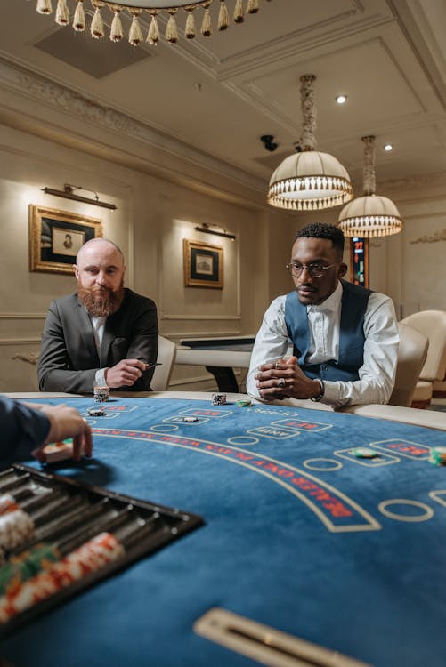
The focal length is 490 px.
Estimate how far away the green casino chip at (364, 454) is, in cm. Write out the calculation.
Opposite edges: (351, 453), (378, 454)
True size: about 6.0 cm
Apparent size = sqrt((378 - 351)^2 + (454 - 453)^2) = 27 px
Depth = focal length * true size / apparent size = 490 * 6.0 / 27 = 108.9 cm
